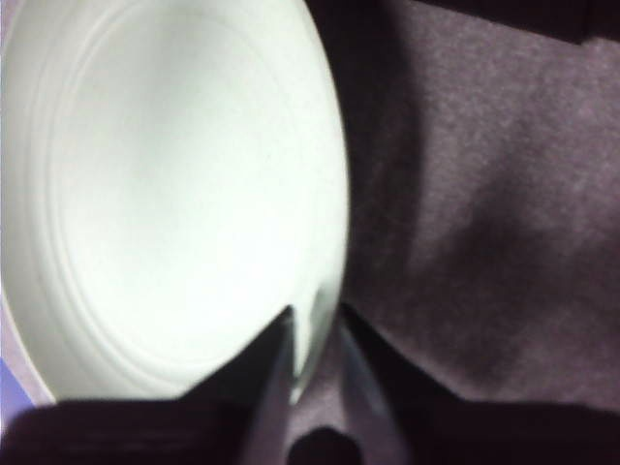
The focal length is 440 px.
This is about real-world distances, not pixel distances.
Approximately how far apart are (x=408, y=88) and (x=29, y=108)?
18.4 centimetres

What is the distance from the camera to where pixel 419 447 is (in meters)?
0.063

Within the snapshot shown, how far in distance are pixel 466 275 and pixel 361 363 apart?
0.043m

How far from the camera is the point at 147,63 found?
169 mm

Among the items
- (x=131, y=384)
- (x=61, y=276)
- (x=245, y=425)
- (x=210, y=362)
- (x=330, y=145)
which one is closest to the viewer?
(x=245, y=425)

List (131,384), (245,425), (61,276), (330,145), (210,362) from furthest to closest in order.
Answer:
(61,276) → (131,384) → (210,362) → (330,145) → (245,425)

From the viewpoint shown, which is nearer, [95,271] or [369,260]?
[369,260]

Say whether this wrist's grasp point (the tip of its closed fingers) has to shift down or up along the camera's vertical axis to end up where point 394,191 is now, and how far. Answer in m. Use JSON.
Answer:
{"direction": "up", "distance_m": 0.038}

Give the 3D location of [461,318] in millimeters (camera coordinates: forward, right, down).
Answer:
(120, 40, 24)

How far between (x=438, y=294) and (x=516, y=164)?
0.040 metres

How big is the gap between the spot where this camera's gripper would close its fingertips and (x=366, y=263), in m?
0.022

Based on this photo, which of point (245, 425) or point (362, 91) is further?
point (362, 91)

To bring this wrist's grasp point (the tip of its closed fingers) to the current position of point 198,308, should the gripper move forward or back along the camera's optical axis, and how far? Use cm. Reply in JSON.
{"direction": "forward", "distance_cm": 2.8}

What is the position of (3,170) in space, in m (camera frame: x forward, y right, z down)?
(0.216, -0.155, -0.030)

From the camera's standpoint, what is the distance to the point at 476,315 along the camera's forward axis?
11.8 cm

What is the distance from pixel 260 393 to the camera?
3.21 inches

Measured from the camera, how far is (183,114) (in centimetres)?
15.9

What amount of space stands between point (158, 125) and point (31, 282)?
11.4cm

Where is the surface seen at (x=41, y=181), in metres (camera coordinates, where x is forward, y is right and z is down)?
(0.216, -0.136, -0.024)

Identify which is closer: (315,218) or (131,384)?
(315,218)

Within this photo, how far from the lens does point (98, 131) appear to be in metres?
0.194

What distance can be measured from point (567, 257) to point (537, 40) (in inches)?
2.10

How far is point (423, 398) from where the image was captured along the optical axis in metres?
0.081

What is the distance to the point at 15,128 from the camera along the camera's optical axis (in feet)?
0.696

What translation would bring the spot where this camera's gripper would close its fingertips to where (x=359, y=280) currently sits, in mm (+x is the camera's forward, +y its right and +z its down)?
(4, 13, -10)

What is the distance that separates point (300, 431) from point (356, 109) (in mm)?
108

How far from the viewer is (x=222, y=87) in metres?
0.149
